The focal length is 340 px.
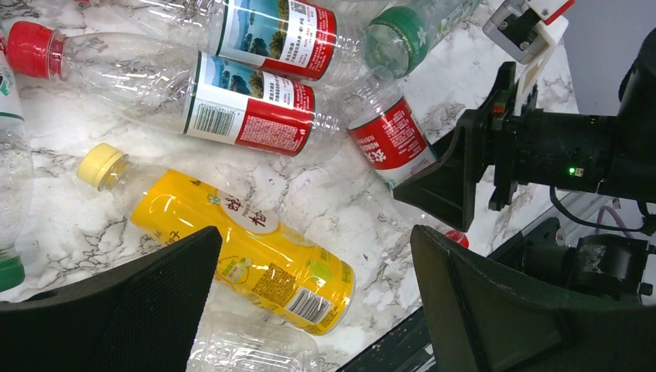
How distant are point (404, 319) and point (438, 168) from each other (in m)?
0.21

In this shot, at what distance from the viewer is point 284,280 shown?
0.816 feet

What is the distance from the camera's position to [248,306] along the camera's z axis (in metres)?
0.30

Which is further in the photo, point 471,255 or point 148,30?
point 148,30

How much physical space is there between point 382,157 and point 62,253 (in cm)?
27.0

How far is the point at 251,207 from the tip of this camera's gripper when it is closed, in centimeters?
12.6

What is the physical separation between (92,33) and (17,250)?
0.16 m

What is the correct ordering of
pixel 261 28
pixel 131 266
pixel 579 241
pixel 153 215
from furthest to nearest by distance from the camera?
pixel 579 241 > pixel 261 28 > pixel 153 215 > pixel 131 266

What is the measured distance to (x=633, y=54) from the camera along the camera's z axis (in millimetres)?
547

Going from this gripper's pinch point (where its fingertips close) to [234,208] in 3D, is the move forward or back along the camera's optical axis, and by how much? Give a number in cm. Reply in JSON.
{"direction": "forward", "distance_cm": 9.9}

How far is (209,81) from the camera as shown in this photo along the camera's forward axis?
0.758 ft

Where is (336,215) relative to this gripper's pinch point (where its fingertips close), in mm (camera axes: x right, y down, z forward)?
(12, 7, 201)

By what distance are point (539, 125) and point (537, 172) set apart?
3.5 centimetres

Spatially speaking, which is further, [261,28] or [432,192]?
[432,192]

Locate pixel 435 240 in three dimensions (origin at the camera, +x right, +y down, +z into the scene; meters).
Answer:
(0.037, 0.018, 0.120)

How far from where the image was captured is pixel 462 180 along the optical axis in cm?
26.0

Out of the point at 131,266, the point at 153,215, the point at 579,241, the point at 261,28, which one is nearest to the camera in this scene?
the point at 131,266

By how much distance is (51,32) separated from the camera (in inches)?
8.15

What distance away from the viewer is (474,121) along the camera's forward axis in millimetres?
226

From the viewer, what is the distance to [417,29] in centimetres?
32.2

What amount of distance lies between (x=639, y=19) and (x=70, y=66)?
2.472 feet

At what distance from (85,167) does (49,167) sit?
39mm

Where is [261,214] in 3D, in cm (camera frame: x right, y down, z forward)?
(-5.5, 1.9, 26.4)

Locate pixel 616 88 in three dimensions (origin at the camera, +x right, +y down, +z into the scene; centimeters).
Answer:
(50.1, -17.8, 58.1)

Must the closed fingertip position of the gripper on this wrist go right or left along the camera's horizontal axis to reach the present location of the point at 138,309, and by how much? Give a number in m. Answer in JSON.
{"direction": "left", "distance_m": 0.043}

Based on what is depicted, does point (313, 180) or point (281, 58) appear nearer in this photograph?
point (281, 58)

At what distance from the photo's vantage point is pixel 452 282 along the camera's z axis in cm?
10.3
